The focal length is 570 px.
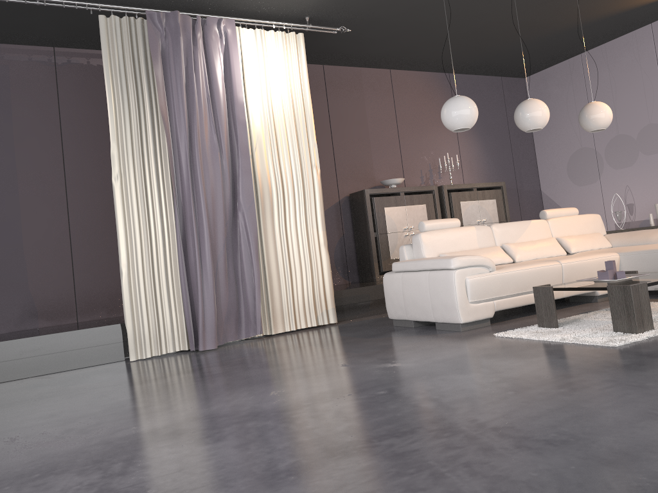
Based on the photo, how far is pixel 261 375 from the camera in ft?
10.8

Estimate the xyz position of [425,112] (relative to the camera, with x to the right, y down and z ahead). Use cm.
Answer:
(130, -143, 768)

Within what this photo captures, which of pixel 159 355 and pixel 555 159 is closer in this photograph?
pixel 159 355

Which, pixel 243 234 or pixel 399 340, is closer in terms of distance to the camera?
pixel 399 340

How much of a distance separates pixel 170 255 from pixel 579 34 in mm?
5601

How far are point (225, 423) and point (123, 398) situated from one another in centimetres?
103

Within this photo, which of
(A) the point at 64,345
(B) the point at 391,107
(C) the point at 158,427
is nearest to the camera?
(C) the point at 158,427

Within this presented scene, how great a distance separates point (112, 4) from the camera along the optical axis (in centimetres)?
488

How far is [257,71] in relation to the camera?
532cm

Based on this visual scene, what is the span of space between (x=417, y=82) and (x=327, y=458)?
258 inches

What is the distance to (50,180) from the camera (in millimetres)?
5435

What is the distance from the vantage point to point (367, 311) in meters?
5.73

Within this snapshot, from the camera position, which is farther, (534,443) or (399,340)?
(399,340)

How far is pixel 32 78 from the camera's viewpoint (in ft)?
17.9

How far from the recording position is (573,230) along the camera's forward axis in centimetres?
561

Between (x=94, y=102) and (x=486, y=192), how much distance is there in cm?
483

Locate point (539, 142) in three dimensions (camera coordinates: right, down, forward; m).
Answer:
(3.15, -1.14, 8.51)

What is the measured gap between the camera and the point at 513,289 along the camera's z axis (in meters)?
4.26

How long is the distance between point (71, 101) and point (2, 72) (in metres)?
0.63

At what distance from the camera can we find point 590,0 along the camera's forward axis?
19.7 feet

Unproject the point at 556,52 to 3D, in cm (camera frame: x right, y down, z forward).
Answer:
(303, -222, 760)

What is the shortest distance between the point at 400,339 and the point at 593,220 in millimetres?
2950

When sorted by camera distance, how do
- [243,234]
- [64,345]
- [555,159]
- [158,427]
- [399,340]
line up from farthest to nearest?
[555,159], [243,234], [64,345], [399,340], [158,427]
